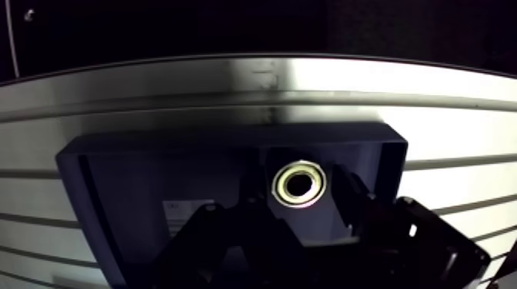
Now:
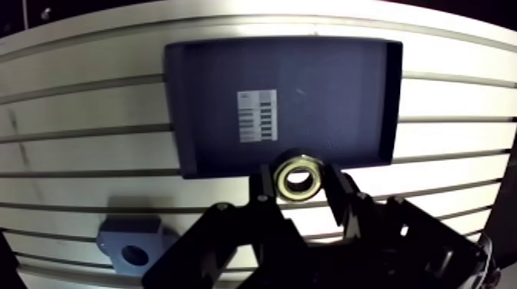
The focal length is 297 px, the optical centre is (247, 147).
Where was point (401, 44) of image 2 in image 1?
[401, 143]
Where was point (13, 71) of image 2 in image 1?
out of view
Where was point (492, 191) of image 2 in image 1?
[493, 264]
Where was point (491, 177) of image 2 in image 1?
[494, 252]
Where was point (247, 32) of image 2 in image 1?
[169, 124]
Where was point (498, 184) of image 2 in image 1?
[501, 256]
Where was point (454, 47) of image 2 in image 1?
[476, 121]
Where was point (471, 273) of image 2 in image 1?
on the gripper
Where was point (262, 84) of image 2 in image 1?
[194, 193]
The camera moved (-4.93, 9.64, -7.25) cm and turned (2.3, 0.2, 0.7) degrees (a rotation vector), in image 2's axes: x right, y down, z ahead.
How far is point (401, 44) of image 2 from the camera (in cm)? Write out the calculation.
In image 1: (401, 143)
Lens distortion: too large to triangulate
Depth ≈ 23.0 cm
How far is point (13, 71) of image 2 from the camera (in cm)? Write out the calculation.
In image 1: out of view, so can't triangulate
Depth ≈ 24.8 cm
